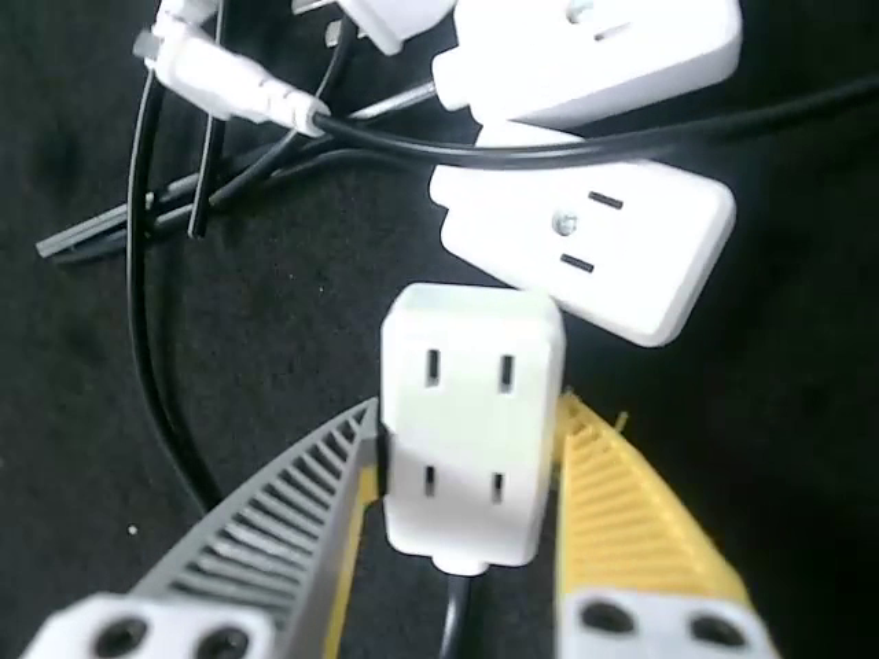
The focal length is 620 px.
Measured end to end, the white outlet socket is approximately 0.056 m.
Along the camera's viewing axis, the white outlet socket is 0.112 m out.
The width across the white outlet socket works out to 0.032 m.
